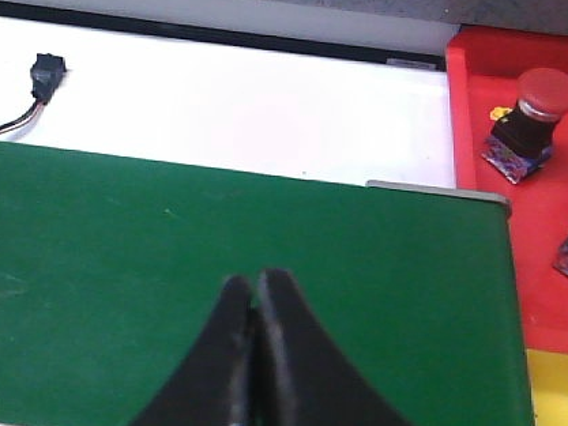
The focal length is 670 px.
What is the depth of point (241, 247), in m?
0.342
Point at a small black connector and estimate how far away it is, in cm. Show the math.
Pixel: (46, 71)
Opposite edges: (35, 99), (55, 55)
Size in pixels = sqrt((55 - 35)**2 + (99 - 55)**2) = 48 px
True size ~ 3.7 cm
Depth = focal length * true size / size in pixels = 670 * 3.7 / 48 = 51.6 cm
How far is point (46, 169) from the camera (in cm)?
36.6
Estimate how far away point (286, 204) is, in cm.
35.8
